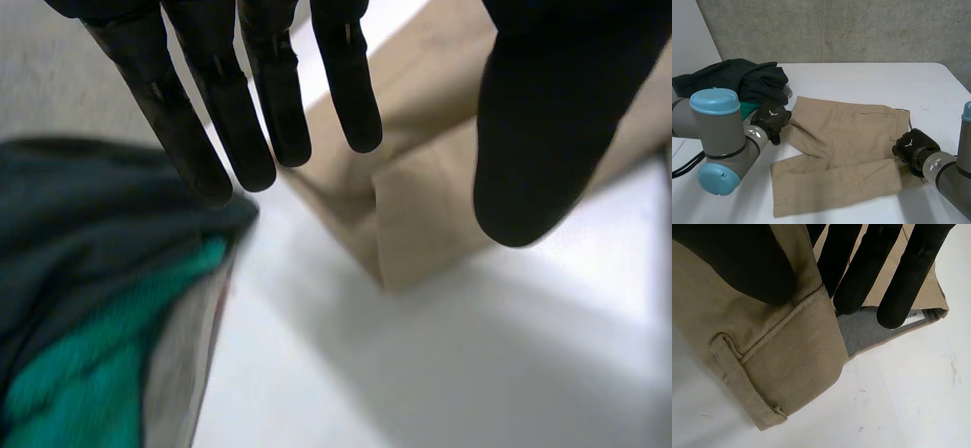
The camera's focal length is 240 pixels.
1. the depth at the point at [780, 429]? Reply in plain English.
The point at [780, 429] has a depth from the camera of 0.181 m.
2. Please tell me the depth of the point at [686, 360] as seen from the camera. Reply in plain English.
From the lens, the point at [686, 360] is about 0.150 m away.
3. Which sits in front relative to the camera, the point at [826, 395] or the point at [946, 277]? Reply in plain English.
Weighing the point at [826, 395] against the point at [946, 277] for camera distance, the nearer is the point at [826, 395].
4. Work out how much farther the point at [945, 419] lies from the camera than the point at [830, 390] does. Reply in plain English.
Seen from the camera, the point at [945, 419] lies further off than the point at [830, 390] by about 0.107 m.
